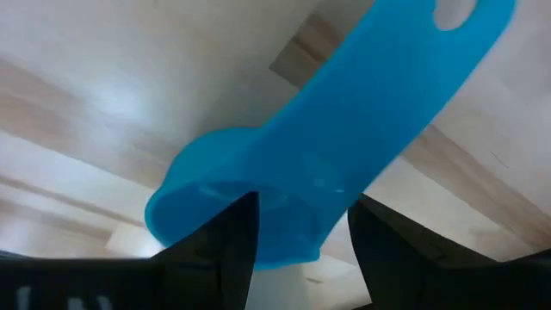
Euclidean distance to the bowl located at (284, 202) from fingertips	9 mm
